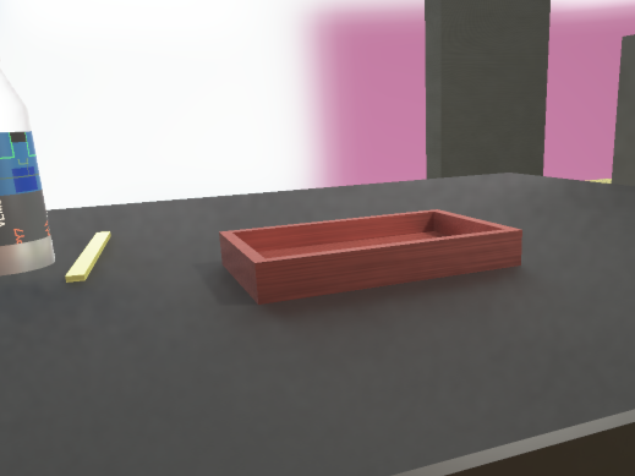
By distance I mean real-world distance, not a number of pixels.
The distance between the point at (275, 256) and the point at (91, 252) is 11.6 centimetres.
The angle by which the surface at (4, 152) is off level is 90 degrees.
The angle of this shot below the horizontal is 11 degrees.
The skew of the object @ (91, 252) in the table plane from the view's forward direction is 12 degrees.
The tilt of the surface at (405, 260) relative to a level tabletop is 90 degrees.
